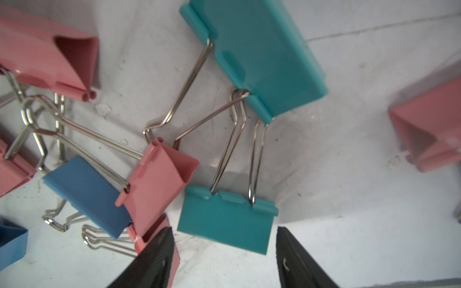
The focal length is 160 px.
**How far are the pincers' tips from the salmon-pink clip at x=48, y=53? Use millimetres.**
111

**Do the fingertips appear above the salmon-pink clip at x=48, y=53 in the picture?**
no

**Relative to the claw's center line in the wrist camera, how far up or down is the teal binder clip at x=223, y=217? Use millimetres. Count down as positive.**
-17

